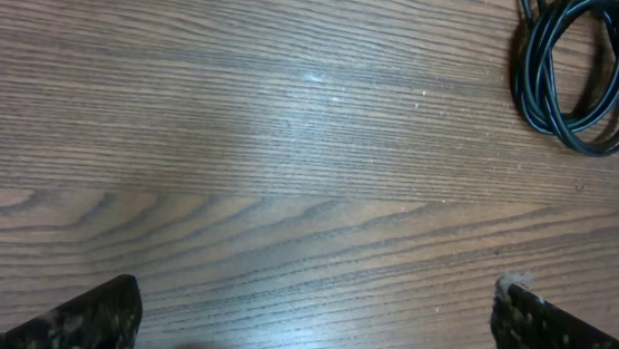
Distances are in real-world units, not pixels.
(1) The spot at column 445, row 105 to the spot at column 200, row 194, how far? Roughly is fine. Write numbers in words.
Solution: eighteen centimetres
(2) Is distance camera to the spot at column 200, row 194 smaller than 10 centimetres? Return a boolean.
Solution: false
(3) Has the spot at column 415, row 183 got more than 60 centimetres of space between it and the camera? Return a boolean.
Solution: false
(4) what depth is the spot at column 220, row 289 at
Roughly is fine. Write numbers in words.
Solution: twenty-four centimetres
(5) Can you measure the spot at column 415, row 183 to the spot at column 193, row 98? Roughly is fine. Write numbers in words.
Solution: sixteen centimetres
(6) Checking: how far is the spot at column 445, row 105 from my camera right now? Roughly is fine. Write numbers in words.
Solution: twenty-six centimetres
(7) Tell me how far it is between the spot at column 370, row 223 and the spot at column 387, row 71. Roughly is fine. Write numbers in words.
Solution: eleven centimetres
